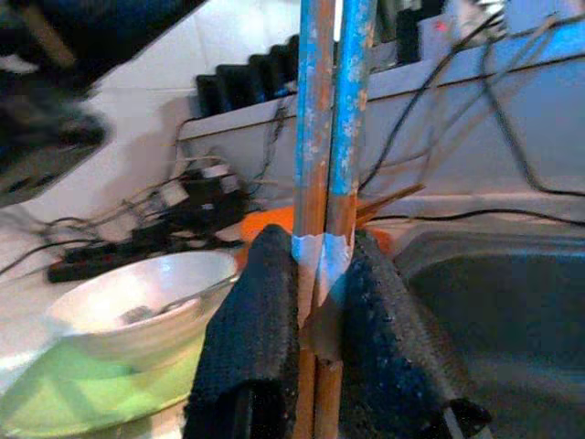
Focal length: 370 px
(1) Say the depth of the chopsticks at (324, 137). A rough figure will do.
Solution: Its depth is about 8cm.
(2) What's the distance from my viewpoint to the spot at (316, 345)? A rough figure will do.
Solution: About 8cm.
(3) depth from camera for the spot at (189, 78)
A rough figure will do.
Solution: 94cm, roughly.
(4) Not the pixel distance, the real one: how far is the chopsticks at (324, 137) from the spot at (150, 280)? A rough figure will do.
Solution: ~35cm
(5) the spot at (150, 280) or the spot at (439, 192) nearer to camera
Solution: the spot at (150, 280)
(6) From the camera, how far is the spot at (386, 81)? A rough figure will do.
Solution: Roughly 54cm.
